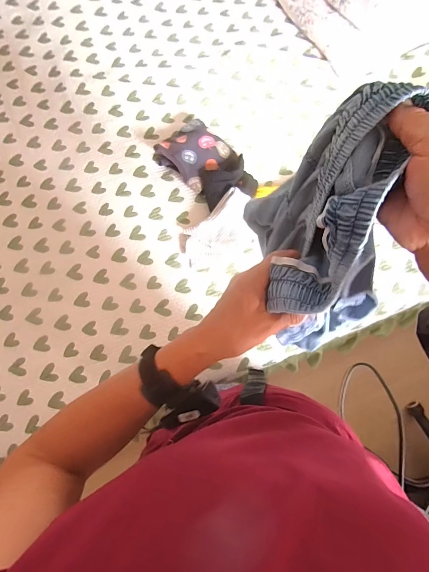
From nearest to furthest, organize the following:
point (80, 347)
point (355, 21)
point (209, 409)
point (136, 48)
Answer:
point (209, 409), point (80, 347), point (355, 21), point (136, 48)

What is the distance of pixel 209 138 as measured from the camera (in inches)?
38.58

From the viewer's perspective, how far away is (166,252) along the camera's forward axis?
3.240 ft

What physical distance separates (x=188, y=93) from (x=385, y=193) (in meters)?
1.105

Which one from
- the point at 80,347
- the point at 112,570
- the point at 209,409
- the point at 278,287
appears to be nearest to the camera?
the point at 112,570

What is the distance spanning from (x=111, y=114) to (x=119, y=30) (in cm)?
36.9

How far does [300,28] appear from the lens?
3.696 feet

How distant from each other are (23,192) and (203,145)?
0.607m

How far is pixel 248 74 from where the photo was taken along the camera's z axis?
1120 millimetres

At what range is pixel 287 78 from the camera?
1.119 m

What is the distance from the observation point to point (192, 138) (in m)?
0.994

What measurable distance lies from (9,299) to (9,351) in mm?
159

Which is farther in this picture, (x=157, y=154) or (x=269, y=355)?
(x=157, y=154)

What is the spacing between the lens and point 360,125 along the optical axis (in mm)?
236

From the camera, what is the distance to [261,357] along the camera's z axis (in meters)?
0.939

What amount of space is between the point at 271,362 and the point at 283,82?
977 millimetres

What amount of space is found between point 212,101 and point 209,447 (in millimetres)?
1145

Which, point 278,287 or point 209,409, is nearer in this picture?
point 278,287

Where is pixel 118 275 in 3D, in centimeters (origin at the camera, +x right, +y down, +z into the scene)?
(-30.1, -3.4, 97.6)

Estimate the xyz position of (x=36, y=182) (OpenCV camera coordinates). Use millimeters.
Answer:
(-589, -344, 1033)

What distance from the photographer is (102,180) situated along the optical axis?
103.9cm

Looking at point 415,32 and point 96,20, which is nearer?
point 415,32

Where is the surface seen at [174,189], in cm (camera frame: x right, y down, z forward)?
(-13.3, -31.7, 102.9)
